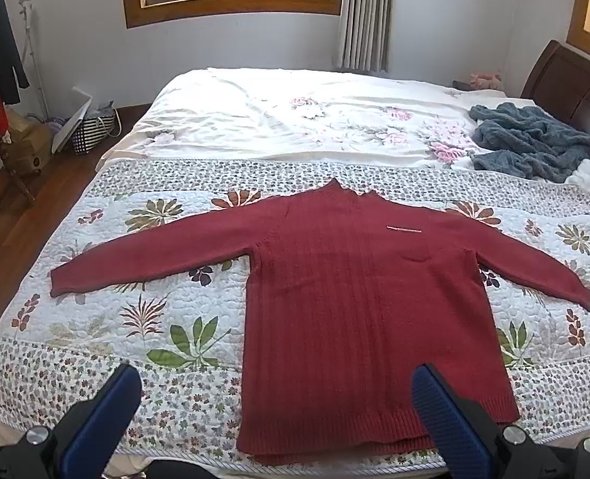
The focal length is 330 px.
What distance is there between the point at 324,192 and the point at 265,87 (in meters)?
0.828

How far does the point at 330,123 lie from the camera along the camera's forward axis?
1157mm

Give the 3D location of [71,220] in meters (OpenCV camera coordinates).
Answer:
(-0.581, -0.068, 0.716)

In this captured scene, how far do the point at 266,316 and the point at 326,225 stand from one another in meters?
0.263

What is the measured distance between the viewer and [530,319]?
54.3 centimetres

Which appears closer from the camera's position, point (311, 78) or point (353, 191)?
point (353, 191)

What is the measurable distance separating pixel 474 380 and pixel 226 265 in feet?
1.633

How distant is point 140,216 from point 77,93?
218.6 cm

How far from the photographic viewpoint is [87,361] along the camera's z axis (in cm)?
43.7

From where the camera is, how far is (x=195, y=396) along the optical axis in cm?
42.1

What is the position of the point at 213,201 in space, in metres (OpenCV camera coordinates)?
(-0.193, -0.094, 0.770)

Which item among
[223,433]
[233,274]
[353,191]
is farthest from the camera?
[353,191]

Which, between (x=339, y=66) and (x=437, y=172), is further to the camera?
(x=339, y=66)

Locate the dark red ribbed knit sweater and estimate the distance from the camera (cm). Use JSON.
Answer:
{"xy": [360, 300], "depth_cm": 56.3}

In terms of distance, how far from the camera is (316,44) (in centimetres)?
188.7

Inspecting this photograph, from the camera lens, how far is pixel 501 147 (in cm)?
105.8

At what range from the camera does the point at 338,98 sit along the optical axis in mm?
1328

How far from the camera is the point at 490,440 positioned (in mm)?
66
